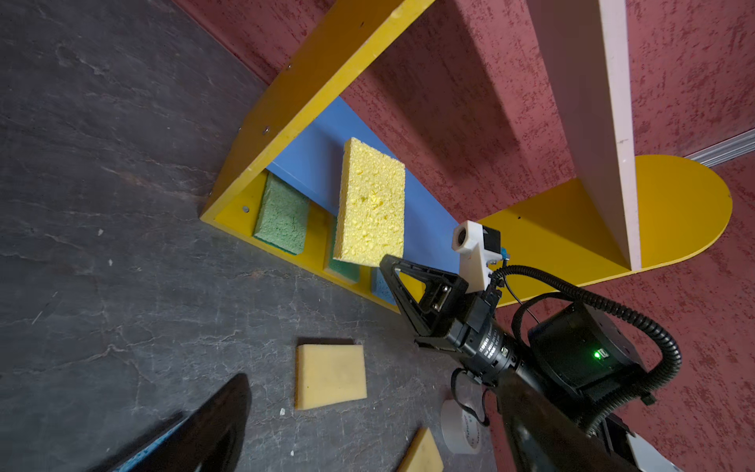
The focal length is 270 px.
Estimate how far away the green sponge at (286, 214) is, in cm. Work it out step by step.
Real size ≈ 7.2 cm
Opposite edges: (260, 208), (307, 220)
Size in pixels = √((307 - 260)² + (220 - 208)²) = 49 px
Distance from the camera = focal length × real size / size in pixels = 270 × 7.2 / 49 = 39.7 cm
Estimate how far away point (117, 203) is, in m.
0.270
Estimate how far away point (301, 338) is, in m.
0.376
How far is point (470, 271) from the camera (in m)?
0.290
